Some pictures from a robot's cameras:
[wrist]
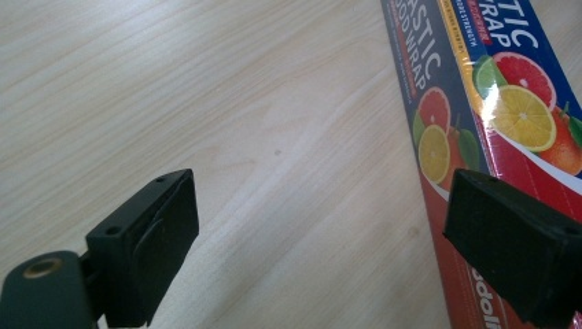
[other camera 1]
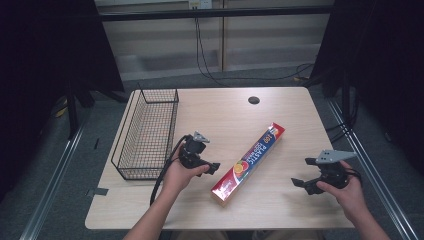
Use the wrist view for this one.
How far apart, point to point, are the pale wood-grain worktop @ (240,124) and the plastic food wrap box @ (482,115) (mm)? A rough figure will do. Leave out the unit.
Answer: 122
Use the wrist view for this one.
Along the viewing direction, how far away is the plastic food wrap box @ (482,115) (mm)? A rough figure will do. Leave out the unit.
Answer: 128
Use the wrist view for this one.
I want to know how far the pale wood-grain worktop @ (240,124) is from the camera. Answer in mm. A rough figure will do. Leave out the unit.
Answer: 175
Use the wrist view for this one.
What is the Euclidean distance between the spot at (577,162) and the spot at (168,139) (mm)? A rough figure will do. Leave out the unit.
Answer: 192
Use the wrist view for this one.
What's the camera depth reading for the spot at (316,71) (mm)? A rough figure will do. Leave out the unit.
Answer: 193
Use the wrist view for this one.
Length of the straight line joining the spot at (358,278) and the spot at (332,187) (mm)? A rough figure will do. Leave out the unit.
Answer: 49
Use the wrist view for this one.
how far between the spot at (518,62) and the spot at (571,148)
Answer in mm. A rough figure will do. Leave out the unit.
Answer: 45
